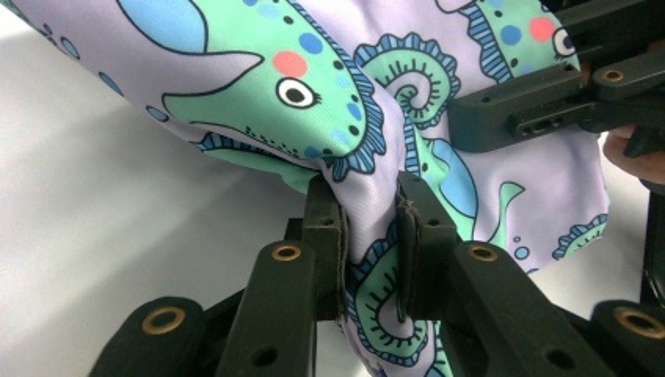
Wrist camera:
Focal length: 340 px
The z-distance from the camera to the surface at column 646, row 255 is 296 millimetres.
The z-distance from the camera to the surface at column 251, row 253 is 157 millimetres.
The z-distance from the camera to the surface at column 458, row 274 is 63 millimetres.
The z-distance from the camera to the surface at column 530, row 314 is 51 millimetres.
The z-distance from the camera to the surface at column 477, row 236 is 123 millimetres.
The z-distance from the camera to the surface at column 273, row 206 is 171 millimetres.
